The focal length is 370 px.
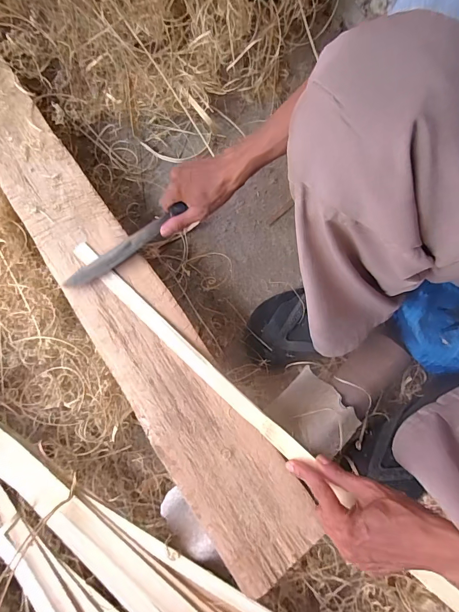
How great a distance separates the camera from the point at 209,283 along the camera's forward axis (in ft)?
2.092

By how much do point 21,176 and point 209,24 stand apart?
1.334 ft

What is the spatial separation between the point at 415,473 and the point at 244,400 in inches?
8.12

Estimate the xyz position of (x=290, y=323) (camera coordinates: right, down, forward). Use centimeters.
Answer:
(10.1, 2.4, 57.8)

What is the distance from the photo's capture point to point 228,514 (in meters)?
0.457

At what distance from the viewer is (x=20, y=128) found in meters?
0.631

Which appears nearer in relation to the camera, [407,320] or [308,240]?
[308,240]

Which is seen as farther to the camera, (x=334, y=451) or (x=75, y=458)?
(x=75, y=458)

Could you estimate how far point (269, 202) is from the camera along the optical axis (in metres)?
0.663

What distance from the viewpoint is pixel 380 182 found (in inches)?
6.92

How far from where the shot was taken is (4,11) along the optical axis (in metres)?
0.701

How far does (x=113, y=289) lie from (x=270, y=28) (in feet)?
1.765

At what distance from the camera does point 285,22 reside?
645 mm

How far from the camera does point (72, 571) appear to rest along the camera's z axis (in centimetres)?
53.8

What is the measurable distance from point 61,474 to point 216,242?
0.420 metres

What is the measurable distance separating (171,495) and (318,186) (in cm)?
48.2

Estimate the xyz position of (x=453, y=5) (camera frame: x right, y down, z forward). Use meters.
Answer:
(0.166, -0.222, 0.242)

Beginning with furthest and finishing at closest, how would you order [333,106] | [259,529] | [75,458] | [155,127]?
[155,127] > [75,458] > [259,529] > [333,106]

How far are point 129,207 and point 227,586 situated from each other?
586mm

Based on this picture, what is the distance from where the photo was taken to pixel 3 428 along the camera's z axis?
0.561 metres

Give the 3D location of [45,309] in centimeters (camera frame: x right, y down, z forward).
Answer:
(-29.9, 0.1, 63.2)

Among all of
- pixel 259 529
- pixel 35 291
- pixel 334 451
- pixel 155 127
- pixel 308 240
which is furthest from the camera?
pixel 155 127

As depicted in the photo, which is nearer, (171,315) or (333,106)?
(333,106)
